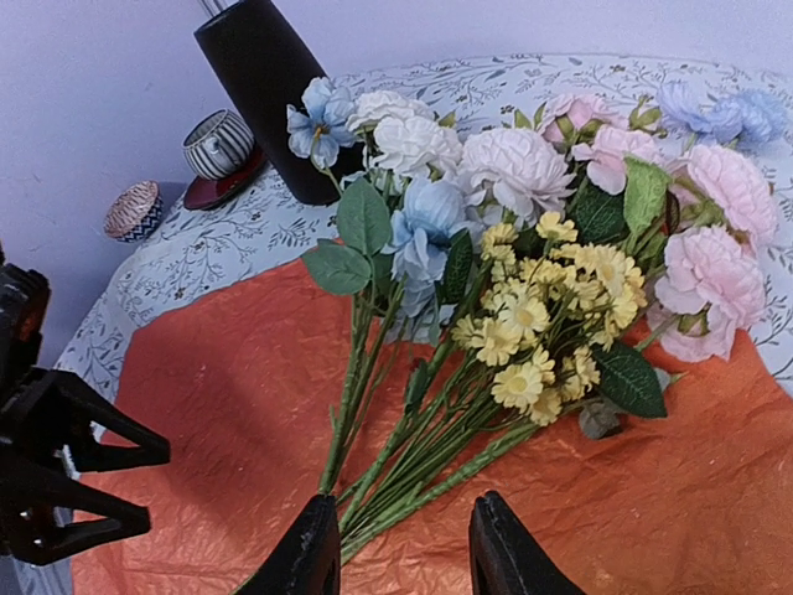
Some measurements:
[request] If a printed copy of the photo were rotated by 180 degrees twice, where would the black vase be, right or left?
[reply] left
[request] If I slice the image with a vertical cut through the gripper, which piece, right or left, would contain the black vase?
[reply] left
